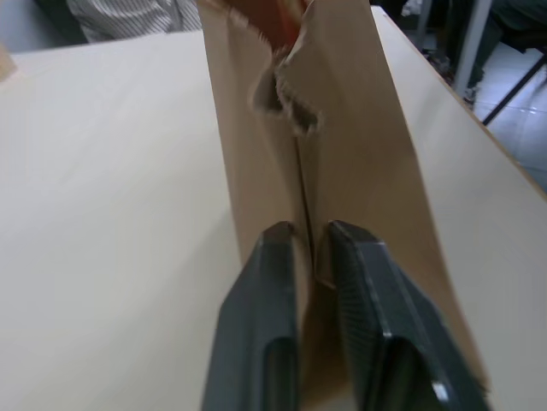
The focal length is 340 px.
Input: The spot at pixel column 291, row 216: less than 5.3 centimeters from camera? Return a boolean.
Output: False
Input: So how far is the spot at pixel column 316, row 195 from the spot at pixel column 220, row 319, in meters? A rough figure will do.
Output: 0.04 meters
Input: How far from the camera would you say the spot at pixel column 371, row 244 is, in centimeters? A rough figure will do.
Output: 8 centimeters
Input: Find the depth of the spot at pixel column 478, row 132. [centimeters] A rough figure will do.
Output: 32 centimeters
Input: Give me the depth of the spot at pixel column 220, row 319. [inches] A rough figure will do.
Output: 3 inches
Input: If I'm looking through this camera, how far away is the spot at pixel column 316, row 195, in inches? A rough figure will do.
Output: 4 inches
